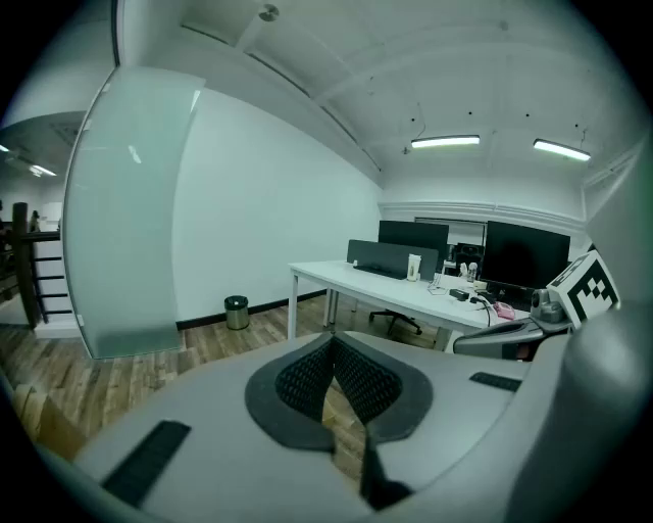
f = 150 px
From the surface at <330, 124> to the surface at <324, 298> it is 3.06 m.
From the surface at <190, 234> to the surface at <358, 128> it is 3.49 m.
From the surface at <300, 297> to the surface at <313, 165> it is 2.00 m.
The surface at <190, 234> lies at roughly 1.14 m from the camera.
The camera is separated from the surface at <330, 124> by 2.21 m.
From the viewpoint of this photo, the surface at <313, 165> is 2.08 m away.
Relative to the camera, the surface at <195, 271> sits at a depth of 1.22 m.
